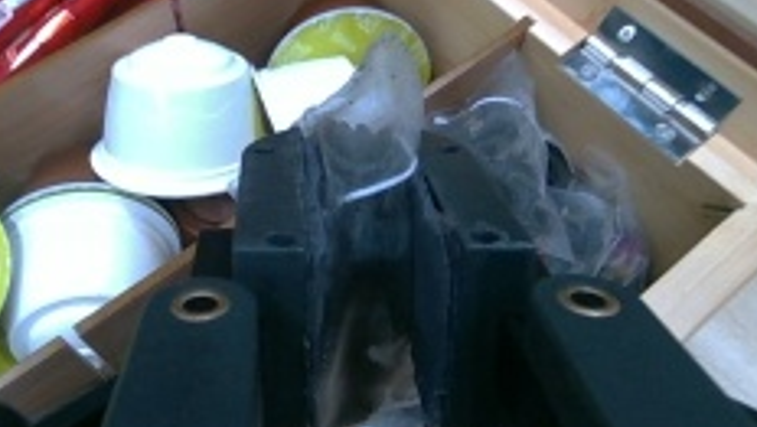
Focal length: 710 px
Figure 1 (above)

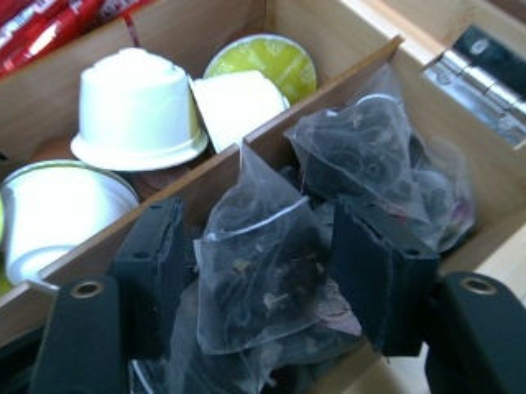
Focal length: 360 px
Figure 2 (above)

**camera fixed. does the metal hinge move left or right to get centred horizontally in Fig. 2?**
left

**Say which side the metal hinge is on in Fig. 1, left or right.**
right

